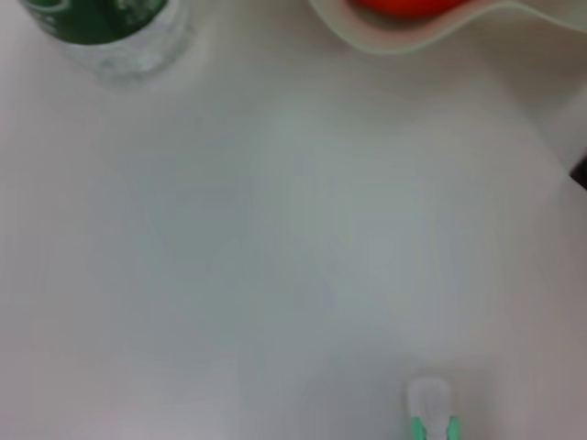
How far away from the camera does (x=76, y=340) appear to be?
208 mm

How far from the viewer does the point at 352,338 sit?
20.1cm

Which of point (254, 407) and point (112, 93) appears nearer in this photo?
point (254, 407)

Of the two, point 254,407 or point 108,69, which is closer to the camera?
point 254,407

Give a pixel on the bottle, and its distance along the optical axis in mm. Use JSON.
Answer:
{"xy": [101, 27], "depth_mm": 198}

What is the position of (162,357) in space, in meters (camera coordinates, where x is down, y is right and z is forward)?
(0.050, -0.050, 0.204)

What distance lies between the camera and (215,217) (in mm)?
217

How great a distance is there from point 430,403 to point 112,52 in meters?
0.174

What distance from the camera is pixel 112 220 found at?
22.0 cm

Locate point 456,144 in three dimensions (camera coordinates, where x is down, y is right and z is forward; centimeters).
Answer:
(-3.0, 6.1, 21.9)

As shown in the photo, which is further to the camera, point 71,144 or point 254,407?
point 71,144

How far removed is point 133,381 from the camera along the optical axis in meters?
0.202

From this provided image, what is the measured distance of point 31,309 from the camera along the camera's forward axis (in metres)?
0.213

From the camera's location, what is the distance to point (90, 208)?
222 millimetres

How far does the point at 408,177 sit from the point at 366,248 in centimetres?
3.3

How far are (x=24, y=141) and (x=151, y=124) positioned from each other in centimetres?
5.4

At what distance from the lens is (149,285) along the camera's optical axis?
0.212 m

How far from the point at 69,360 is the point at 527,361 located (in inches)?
6.46
